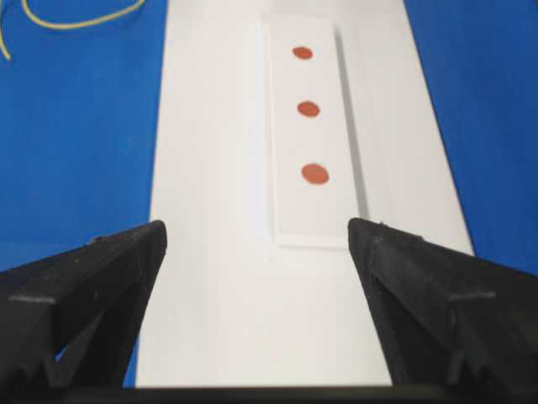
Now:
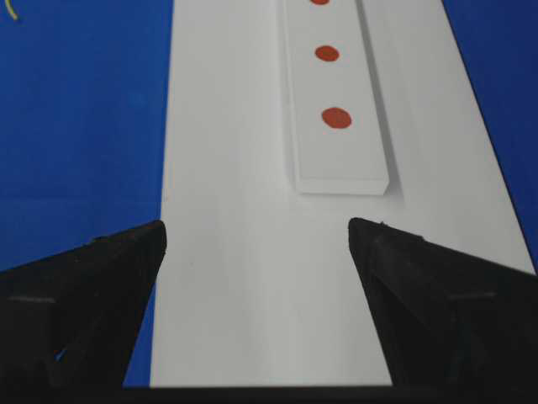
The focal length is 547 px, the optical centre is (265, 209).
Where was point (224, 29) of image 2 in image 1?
[212, 77]
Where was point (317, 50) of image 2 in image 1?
[299, 105]
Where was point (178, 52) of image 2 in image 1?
[167, 99]
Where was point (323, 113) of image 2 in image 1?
[303, 168]
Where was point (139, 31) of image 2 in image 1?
[131, 75]
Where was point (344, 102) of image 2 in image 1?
[322, 158]
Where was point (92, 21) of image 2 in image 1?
[85, 63]
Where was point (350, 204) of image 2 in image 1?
[325, 258]
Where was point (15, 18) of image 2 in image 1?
[8, 59]
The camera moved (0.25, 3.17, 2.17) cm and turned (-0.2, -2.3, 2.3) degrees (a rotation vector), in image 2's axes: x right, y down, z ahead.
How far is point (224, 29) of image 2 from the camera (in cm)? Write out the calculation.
In image 1: (212, 77)
Lens distortion: small
With the camera's turn undone = (212, 77) rotated by (0.2, 2.3, -2.3) degrees = (229, 77)
Disparity in y = 77 - 29 = 48 px
Pixels from centre = 77 - 209 = -132 px
Depth = (focal length × move down - pixels from centre × move ahead) / disparity = (547 × 3.17 - (-132) × 2.17) / 48 = (1733.99 - (-286.44)) / 48 = 2020.43 / 48 = 42.1 cm
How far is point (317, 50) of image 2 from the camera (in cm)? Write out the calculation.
In image 1: (299, 105)
Lens distortion: small
With the camera's turn undone = (299, 105) rotated by (0.2, 2.3, -2.3) degrees = (317, 101)
Disparity in y = 101 - 50 = 51 px
Pixels from centre = 101 - 209 = -108 px
Depth = (focal length × move down - pixels from centre × move ahead) / disparity = (547 × 3.17 - (-108) × 2.17) / 51 = (1733.99 - (-234.36)) / 51 = 1968.35 / 51 = 38.6 cm
